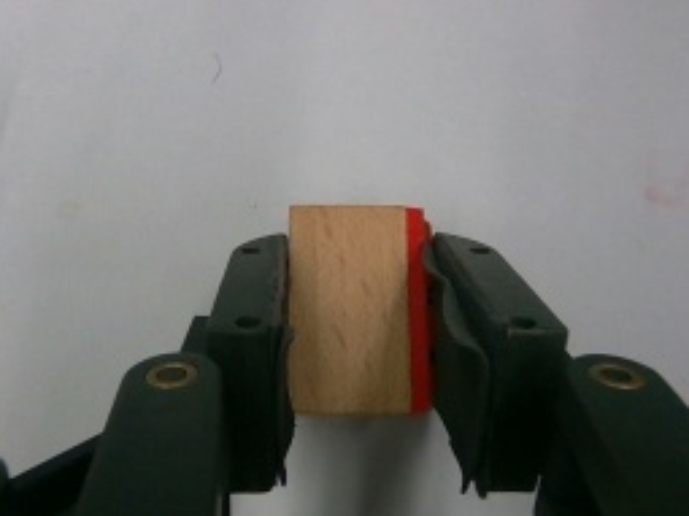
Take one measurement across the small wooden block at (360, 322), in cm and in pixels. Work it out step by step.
Actual span ~ 3.3 cm
Edges: (360, 206), (360, 414)
Apparent span = 414 - 206 = 208 px
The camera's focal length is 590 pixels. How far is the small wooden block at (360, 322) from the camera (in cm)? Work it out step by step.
Distance = focal length * actual span / apparent span = 590 * 3.3 / 208 = 9.4 cm
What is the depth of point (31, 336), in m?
0.116
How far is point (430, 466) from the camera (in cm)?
11.3
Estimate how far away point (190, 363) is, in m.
0.074
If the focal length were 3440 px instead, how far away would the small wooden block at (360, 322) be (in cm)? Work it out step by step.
Distance = focal length * actual span / apparent span = 3440 * 3.3 / 208 = 54.6 cm
